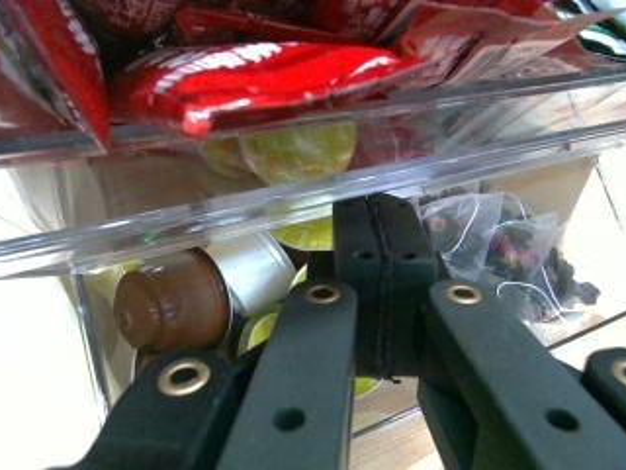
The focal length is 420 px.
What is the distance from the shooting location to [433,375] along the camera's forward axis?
0.078 m

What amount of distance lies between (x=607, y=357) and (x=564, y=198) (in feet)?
0.714

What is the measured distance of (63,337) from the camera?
0.251 metres

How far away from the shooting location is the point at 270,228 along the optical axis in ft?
0.616

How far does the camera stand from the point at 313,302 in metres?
0.076

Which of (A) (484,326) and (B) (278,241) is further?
(B) (278,241)

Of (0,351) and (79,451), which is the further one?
(0,351)

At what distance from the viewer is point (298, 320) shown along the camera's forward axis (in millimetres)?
71

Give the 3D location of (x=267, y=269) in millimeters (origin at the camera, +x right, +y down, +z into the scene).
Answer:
(-20, 15, 188)

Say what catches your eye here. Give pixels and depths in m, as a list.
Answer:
- tea bag pouch [497, 243]: 0.236 m
- coffee capsules [175, 302]: 0.176 m

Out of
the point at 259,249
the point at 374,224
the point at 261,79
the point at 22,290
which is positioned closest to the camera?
the point at 261,79

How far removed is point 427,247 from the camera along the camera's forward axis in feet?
0.291

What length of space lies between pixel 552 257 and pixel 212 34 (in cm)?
23.6

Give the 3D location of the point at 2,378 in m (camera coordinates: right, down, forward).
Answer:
(-0.164, 0.077, 0.234)

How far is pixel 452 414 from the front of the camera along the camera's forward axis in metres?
0.071

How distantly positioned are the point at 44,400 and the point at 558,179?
31.1 centimetres

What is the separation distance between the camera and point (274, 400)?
5.4 cm

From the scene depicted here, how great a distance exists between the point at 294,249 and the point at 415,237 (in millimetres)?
103
